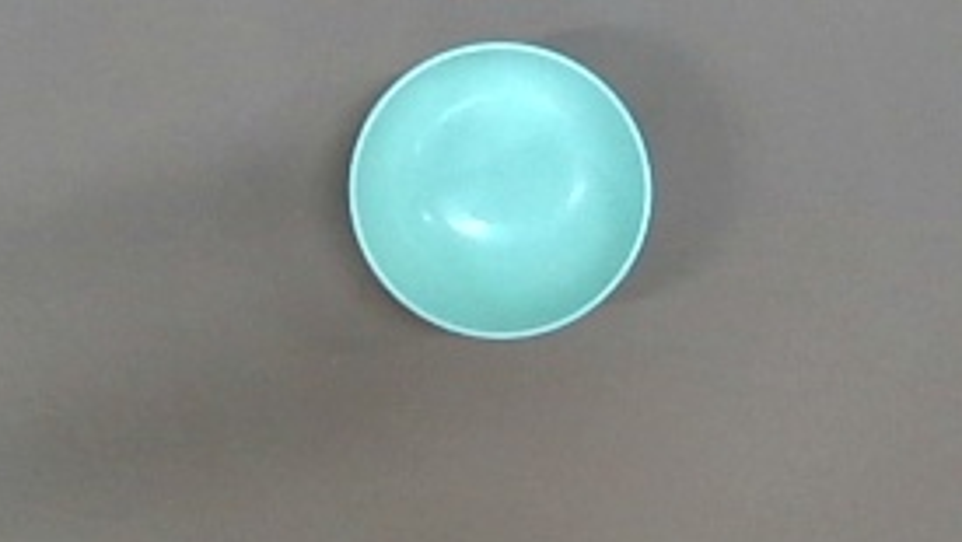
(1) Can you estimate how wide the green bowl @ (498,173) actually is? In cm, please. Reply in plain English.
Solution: The estimated width of the green bowl @ (498,173) is 13.8 cm.
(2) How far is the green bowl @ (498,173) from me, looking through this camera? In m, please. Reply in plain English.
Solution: The range from the camera to the green bowl @ (498,173) is 0.640 m.
